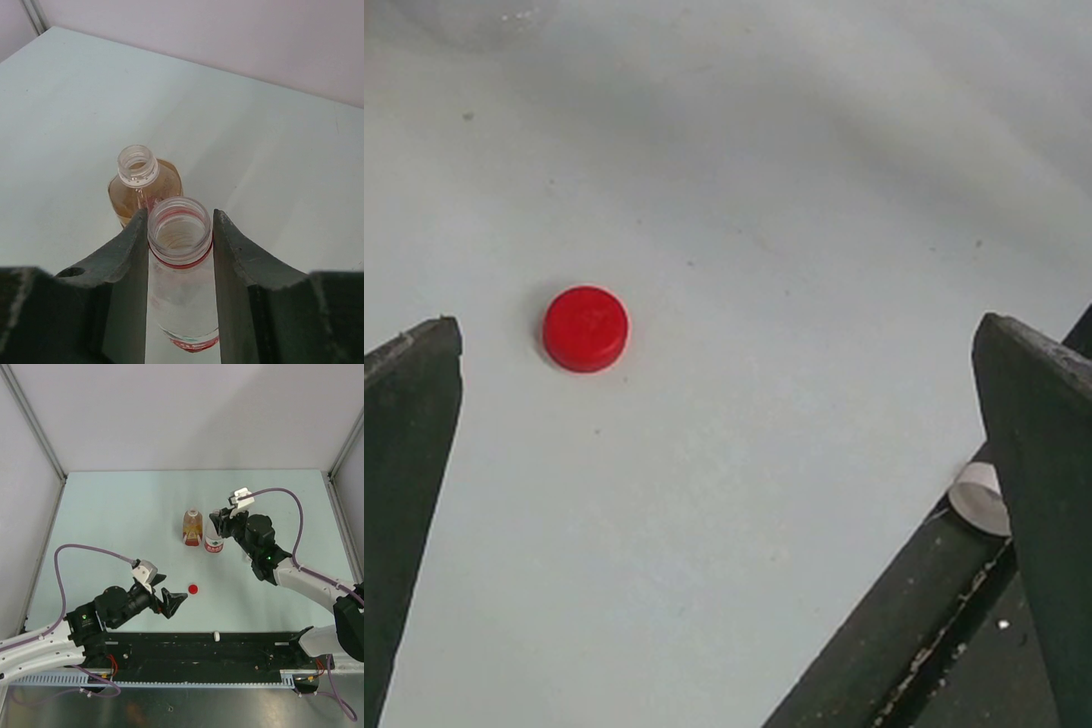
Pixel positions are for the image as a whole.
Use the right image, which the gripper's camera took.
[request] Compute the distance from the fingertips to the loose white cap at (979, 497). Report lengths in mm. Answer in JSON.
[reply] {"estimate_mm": 223}
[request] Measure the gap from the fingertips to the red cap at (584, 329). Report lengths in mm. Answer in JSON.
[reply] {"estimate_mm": 184}
